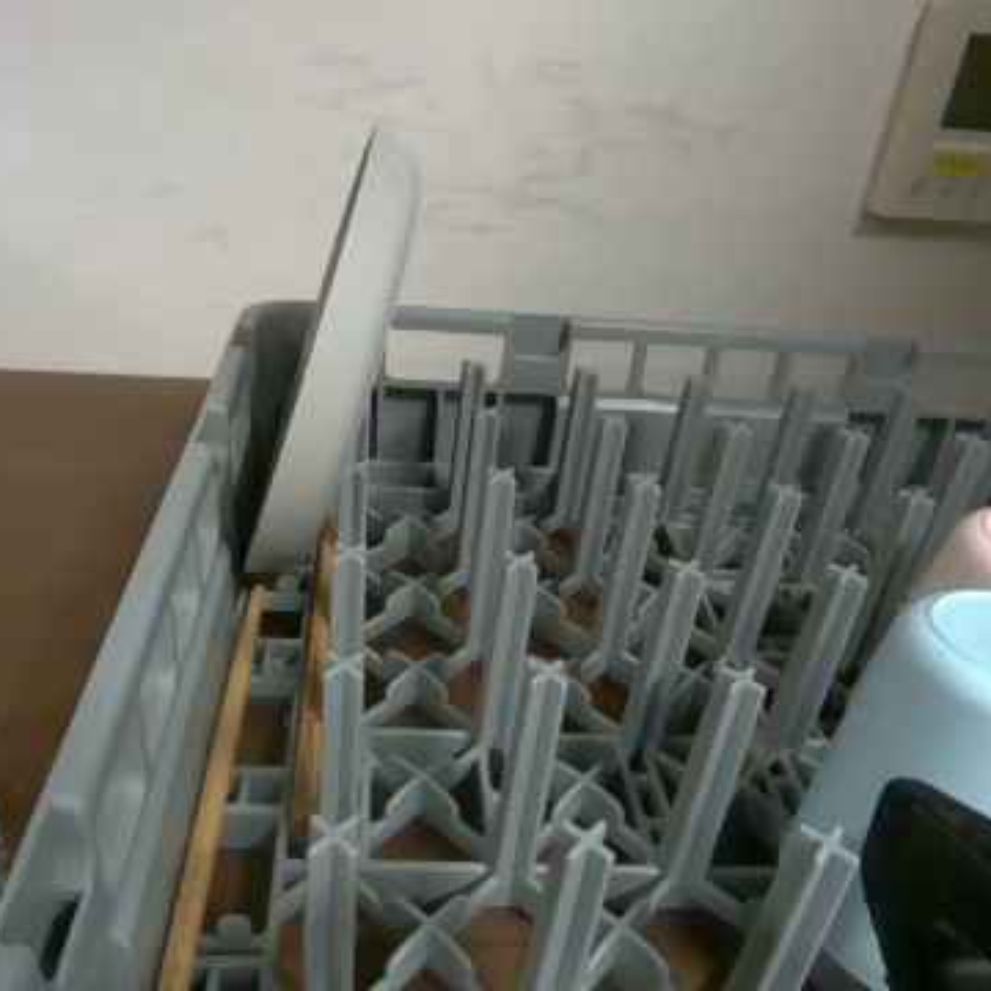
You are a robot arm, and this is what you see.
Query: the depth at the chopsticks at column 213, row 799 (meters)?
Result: 0.277m
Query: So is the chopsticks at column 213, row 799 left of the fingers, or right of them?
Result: Left
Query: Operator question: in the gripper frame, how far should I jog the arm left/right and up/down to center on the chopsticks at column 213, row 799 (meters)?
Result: 0.065m to the left / 0.131m down
